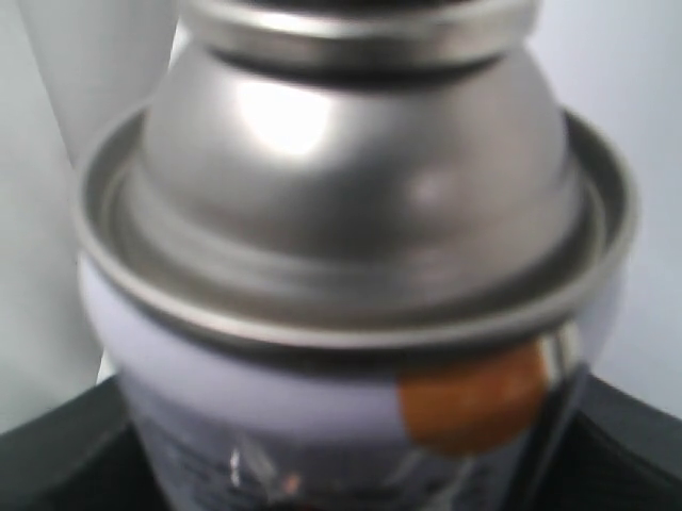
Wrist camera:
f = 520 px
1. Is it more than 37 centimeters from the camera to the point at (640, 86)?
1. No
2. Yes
1. No
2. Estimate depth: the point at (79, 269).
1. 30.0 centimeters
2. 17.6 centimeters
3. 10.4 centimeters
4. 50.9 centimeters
4. 50.9 centimeters
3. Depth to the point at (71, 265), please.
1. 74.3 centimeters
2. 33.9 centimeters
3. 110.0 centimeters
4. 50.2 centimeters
4. 50.2 centimeters
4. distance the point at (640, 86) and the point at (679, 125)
1.6 centimeters.
